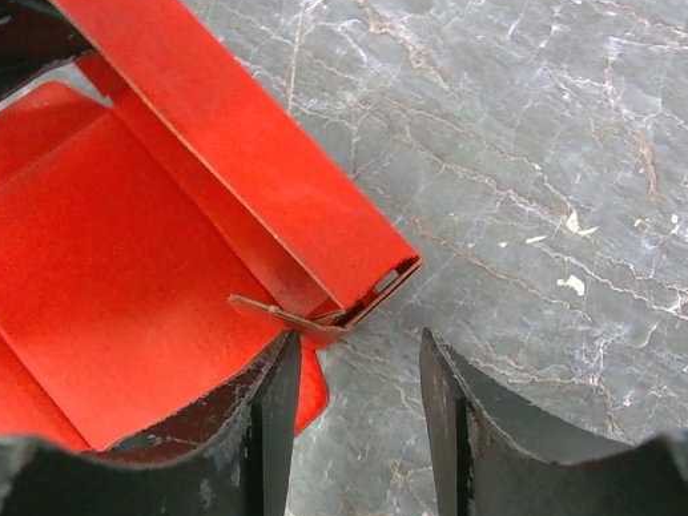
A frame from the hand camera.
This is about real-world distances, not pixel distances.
line length the spot at <518, 283> to the spot at <359, 359>: 6.7 cm
real distance the spot at <270, 192> to the spot at <289, 177>: 0.5 cm
estimated depth of the spot at <660, 213>: 20.3 cm
the spot at <359, 359> camera depth: 18.8 cm
the spot at <344, 503> distance to camera: 17.5 cm
lens-to-spot at <518, 283> distance: 19.5 cm
the spot at <135, 313> depth value: 18.0 cm
the spot at <289, 177> range from camera: 11.6 cm
